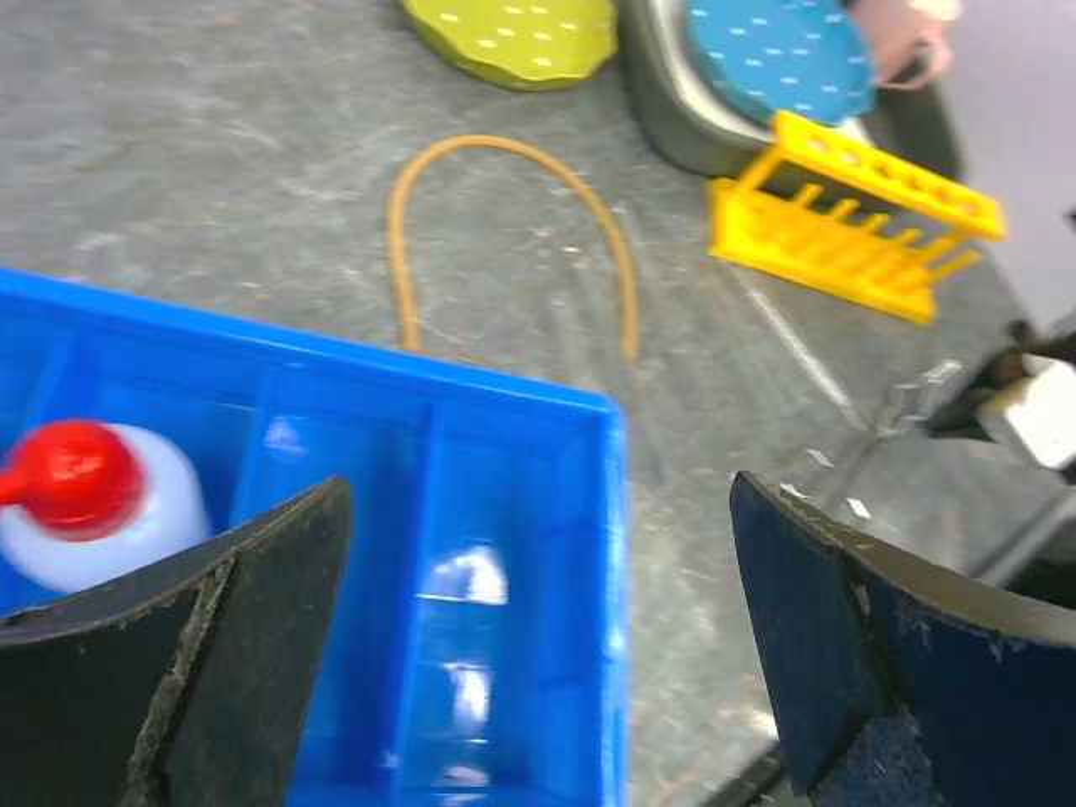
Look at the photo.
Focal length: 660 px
A grasp on the yellow rack requires a jaw opening of about 11.6 centimetres.
The range from the camera to the blue bin is 34.3 centimetres.
The distance from the camera to the yellow rack comes out to 55.6 centimetres.
Seen from the camera, the tan rubber tube lies at a depth of 48.5 centimetres.
